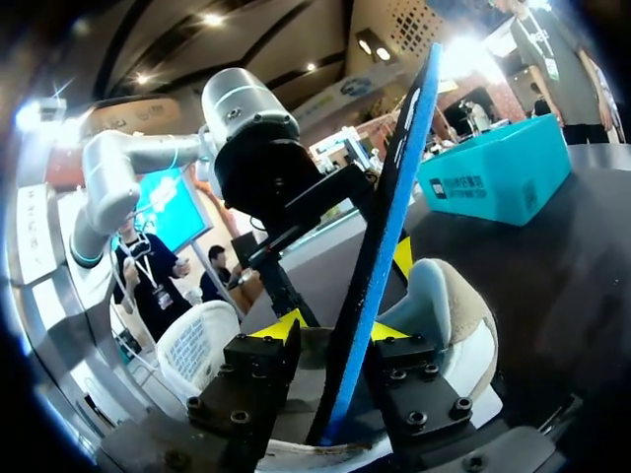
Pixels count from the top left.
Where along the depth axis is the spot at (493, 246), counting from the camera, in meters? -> 0.244 m
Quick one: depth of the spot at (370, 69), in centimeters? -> 463.1 cm
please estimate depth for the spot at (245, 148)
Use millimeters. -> 114 mm
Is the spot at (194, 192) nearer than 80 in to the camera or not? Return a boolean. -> true
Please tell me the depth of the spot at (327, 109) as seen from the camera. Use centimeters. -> 549.8 cm
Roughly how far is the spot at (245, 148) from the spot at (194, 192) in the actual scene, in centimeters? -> 146.9 cm
